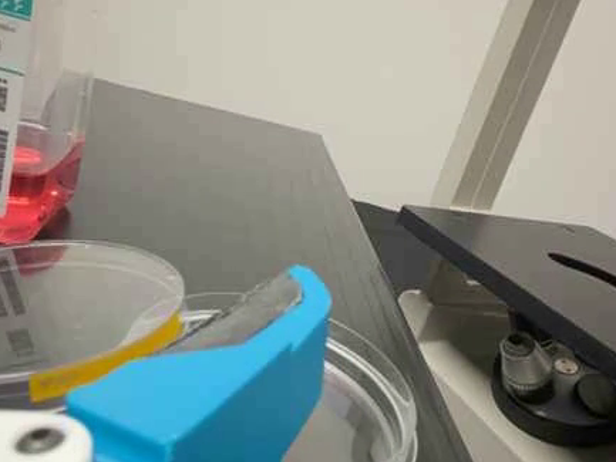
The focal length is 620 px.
distance pixel column 497, row 250 to the petri dish at column 360, row 421: 0.18 metres
pixel column 420, row 430 depth (from camera): 0.22 metres
nearer the camera, the petri dish at column 360, row 421 or pixel column 582, row 124: the petri dish at column 360, row 421
d(pixel column 308, row 199, pixel column 352, row 393): 0.23 metres
pixel column 177, row 155 vs pixel column 497, row 250 closest: pixel column 497, row 250
measured depth of pixel column 352, row 393: 0.22 metres
pixel column 308, row 199 depth (from camera): 0.44 metres
range pixel column 399, row 373 to pixel column 420, row 430: 0.03 metres
